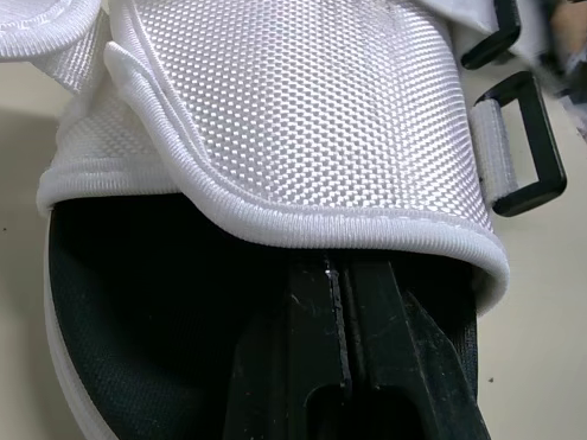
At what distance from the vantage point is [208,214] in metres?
0.076

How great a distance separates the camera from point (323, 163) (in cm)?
7.9

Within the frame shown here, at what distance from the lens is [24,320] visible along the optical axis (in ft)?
0.337

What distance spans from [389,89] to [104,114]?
59mm

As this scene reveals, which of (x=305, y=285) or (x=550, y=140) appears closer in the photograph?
(x=305, y=285)

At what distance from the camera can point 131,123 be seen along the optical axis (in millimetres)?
94

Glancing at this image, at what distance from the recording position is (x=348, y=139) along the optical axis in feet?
0.271

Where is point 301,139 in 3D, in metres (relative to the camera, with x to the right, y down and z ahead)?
(0.002, -0.014, 0.080)

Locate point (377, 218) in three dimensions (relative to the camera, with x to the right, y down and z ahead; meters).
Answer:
(0.013, 0.000, 0.075)

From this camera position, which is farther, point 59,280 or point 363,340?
point 59,280

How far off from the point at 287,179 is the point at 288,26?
0.038m

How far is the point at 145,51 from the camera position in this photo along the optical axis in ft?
0.306

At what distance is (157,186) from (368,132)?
0.040 metres

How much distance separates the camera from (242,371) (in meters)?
0.064

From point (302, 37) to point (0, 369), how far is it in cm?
9.1

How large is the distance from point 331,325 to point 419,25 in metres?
0.077

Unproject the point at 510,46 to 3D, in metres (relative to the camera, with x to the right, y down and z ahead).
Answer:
(0.055, -0.044, 0.118)

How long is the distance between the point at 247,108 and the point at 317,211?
24 millimetres

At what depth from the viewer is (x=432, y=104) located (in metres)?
0.097

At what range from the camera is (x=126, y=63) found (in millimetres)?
91

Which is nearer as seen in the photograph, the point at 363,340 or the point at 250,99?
the point at 363,340
